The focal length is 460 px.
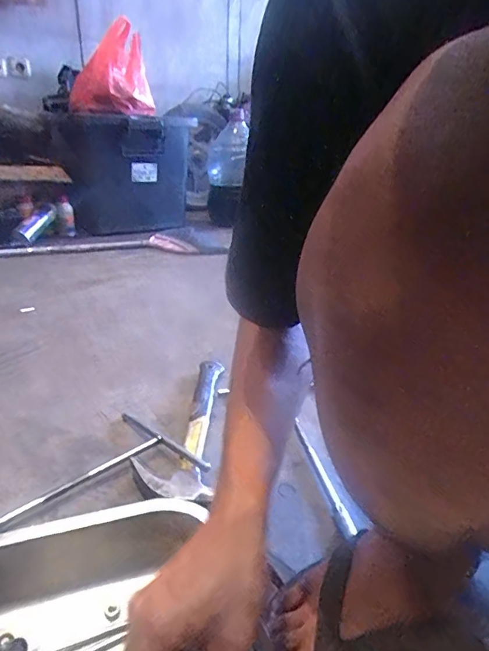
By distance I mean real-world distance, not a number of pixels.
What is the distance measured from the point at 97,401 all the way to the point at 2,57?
6.147 feet

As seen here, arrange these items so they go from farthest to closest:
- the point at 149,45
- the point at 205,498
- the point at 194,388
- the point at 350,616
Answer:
the point at 149,45
the point at 194,388
the point at 205,498
the point at 350,616

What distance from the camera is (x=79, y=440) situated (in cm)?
61.6

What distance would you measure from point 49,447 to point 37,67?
194.6cm

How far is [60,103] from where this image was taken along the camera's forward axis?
2068 mm

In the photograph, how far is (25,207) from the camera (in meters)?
1.882

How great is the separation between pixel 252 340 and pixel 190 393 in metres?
0.343

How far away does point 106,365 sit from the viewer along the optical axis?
2.668 feet

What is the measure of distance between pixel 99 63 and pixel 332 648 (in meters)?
1.688

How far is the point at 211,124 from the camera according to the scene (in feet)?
7.870

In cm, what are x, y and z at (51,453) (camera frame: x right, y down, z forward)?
(-25.2, 16.7, 59.9)

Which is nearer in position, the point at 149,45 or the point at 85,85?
the point at 85,85

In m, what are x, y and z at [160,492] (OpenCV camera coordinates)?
(-0.091, 0.181, 0.499)

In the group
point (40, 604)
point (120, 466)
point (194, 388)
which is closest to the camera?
point (40, 604)

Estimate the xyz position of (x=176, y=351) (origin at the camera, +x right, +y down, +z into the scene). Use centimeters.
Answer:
(-13.1, 5.1, 88.7)

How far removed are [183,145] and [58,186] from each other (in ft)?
1.872

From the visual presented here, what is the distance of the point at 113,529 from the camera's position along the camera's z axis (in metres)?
0.407

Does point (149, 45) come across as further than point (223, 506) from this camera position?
Yes

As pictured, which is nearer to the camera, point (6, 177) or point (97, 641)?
point (97, 641)

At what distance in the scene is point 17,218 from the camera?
185.5 centimetres

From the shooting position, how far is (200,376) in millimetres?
762

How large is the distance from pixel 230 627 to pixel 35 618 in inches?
8.99

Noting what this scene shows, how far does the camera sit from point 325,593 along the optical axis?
37.0 centimetres
